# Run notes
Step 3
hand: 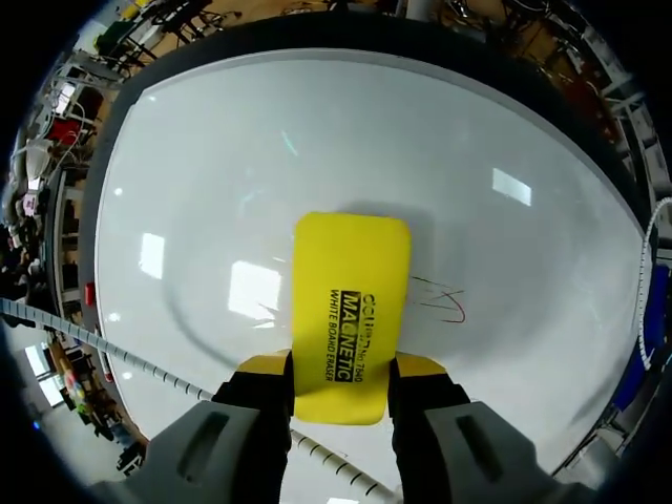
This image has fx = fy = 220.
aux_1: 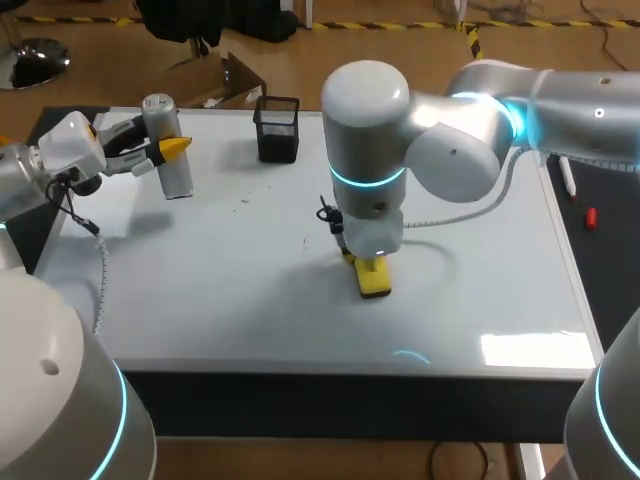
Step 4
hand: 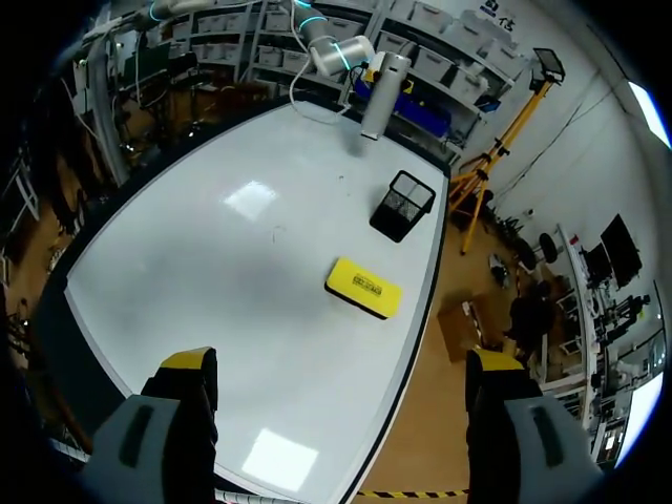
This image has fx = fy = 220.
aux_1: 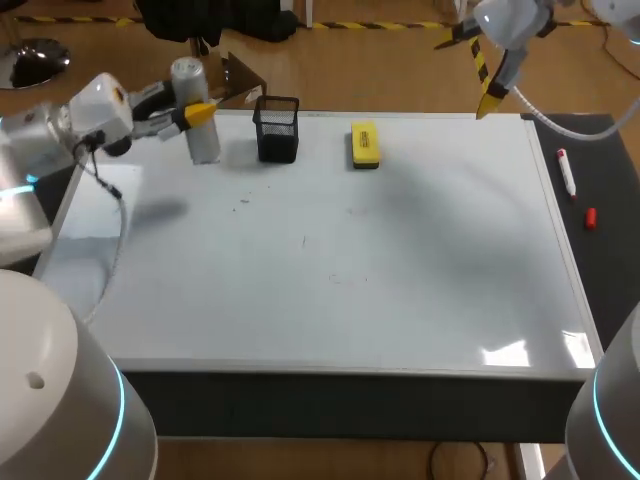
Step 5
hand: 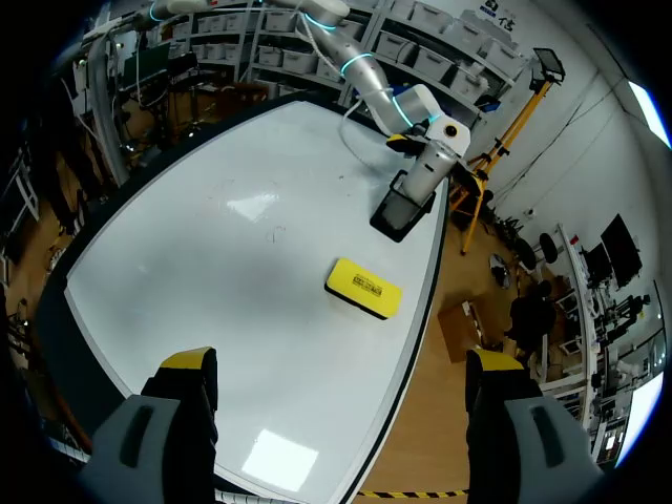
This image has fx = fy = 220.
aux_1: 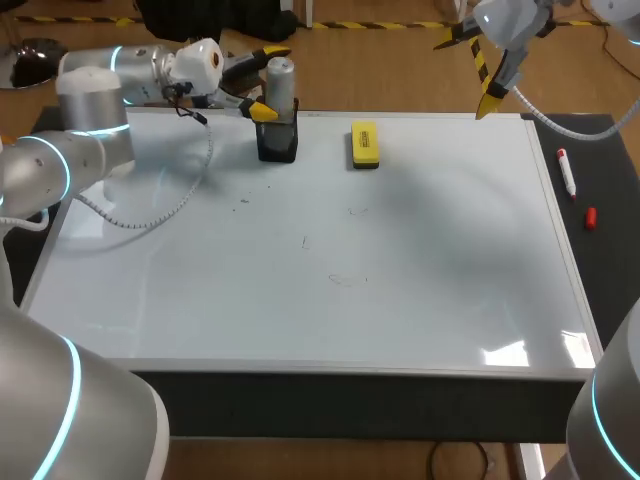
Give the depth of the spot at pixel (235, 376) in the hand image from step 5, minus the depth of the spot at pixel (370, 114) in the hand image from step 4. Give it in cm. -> -13.8 centimeters.
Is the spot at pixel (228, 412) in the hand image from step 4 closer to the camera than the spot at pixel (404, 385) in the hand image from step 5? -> Yes.
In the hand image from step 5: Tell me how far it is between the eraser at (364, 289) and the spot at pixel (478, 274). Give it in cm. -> 176.2 centimeters.
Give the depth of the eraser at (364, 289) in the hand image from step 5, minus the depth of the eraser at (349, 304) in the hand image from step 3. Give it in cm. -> 22.9 centimeters.
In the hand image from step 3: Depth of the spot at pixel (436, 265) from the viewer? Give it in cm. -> 11.3 centimeters.
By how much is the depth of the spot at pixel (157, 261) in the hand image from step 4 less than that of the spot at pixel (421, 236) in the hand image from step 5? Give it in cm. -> 18.8 centimeters.
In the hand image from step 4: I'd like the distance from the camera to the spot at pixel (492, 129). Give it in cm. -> 156.9 centimeters.
